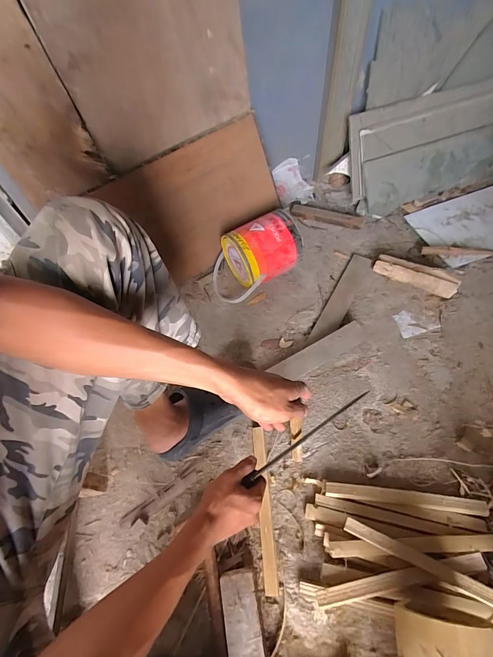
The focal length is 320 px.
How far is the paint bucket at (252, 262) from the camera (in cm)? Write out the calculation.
Edge pixels: (212, 282), (295, 225)
True size ≈ 25.7 cm
Apparent size = √((295 − 212)² + (282 − 225)²) = 101 px
Distance from the camera = focal length × true size / apparent size = 320 × 25.7 / 101 = 81.4 cm
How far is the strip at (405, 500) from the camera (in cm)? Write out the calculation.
Edge pixels: (321, 489), (489, 508)
True size ≈ 30.5 cm
Apparent size = √((489 − 321)² + (508 − 489)²) = 169 px
Distance from the camera = focal length × true size / apparent size = 320 × 30.5 / 169 = 57.8 cm
